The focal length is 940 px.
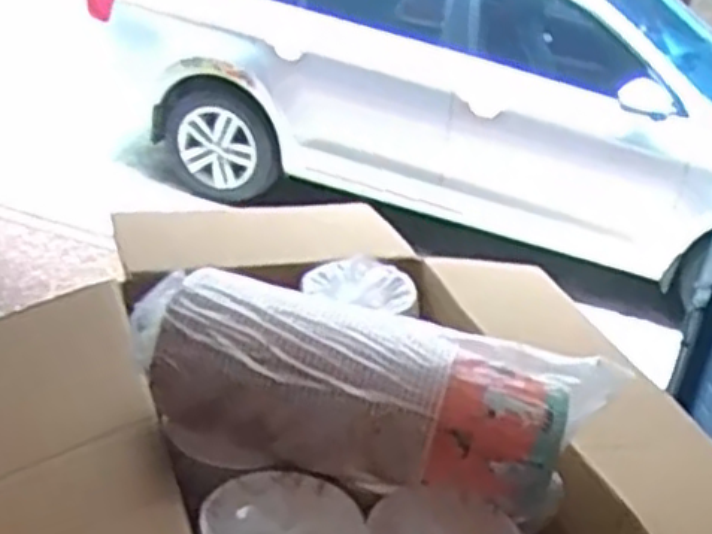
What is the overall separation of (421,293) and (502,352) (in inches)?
19.79

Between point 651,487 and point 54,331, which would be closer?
point 651,487

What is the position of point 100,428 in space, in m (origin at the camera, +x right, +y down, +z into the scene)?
(-0.281, 0.179, 1.058)

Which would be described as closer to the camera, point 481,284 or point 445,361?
point 445,361

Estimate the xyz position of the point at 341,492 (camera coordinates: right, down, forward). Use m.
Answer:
(-0.016, 0.245, 1.022)

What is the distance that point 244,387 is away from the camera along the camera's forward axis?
0.98 metres

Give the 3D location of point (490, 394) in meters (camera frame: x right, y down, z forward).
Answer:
(0.143, 0.136, 0.997)

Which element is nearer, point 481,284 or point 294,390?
point 294,390

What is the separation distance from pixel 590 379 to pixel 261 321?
14.28 inches

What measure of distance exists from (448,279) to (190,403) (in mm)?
670

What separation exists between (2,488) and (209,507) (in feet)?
0.78

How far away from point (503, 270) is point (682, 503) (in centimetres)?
64.9

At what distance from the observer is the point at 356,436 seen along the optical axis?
1.00 meters

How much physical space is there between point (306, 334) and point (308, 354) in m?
0.03

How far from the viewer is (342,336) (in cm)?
102.4

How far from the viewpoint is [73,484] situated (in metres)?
1.05

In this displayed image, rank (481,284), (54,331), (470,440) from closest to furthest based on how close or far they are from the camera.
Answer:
(470,440) → (54,331) → (481,284)

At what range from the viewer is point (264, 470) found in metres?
1.03

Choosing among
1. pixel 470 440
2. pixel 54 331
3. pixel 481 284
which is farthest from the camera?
pixel 481 284

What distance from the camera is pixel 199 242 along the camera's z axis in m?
1.60

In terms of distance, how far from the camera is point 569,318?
65.96 inches

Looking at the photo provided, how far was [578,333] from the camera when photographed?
1.69 meters

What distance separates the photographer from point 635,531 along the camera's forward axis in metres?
1.03
